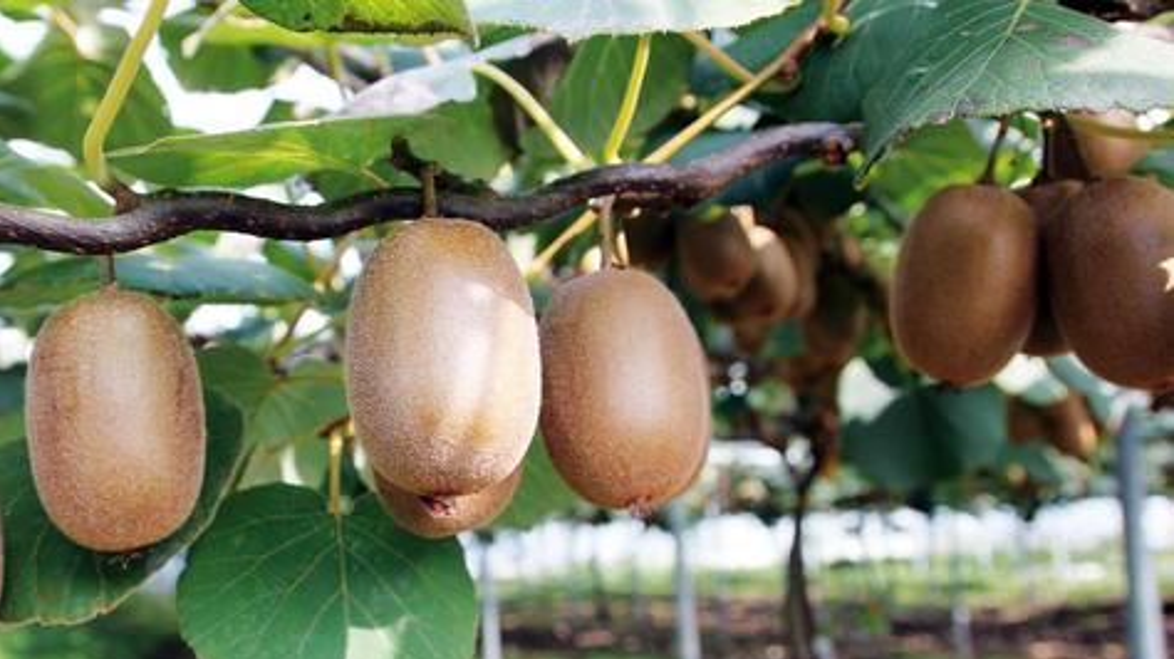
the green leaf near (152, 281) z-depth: 0.585 m
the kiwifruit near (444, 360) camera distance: 0.465 m
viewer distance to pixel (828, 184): 0.802 m
